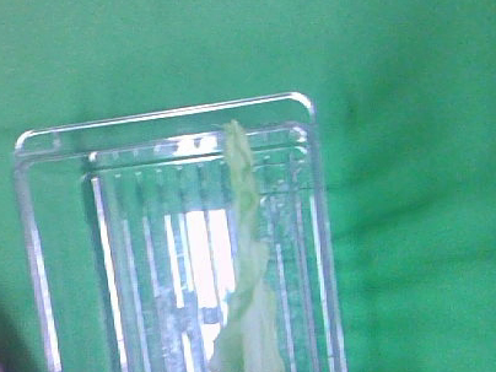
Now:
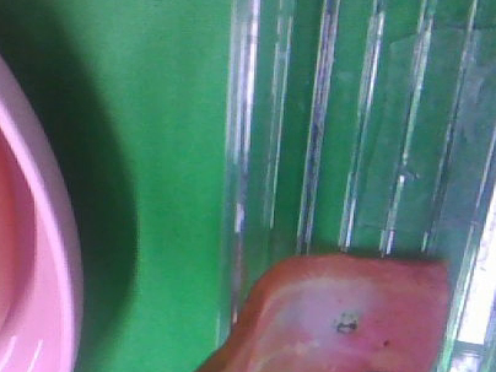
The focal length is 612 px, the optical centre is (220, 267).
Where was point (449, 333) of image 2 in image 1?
out of view
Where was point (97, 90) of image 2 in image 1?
[26, 339]
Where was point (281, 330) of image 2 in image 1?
out of view
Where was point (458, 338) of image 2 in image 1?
out of view
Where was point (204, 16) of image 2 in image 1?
[66, 301]
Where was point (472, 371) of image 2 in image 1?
out of view
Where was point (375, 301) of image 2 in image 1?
out of view
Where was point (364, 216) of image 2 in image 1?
out of view
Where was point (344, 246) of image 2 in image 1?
out of view
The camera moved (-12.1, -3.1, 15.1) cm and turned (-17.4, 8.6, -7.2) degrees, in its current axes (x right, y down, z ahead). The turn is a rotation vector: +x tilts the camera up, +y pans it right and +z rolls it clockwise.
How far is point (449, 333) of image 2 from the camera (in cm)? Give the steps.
Same point in image 1: out of view, so can't triangulate
Depth by eye ~ 17.3 cm
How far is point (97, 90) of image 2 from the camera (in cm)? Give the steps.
Same point in image 1: (26, 339)
Lens distortion: small
Without the rotation = (26, 339) rotated by (17.4, -8.6, 7.2) degrees = (-82, 117)
Parallax in x = -82 - 97 = -179 px
Pixels from centre = -82 - 220 = -302 px
Depth = (focal length * move right - pixels from centre * move ahead) / parallax = (612 * (-12.1) - (-302) * 15.1) / (-179) = (-7405.2 - (-4560.2)) / (-179) = -2845 / (-179) = 15.9 cm
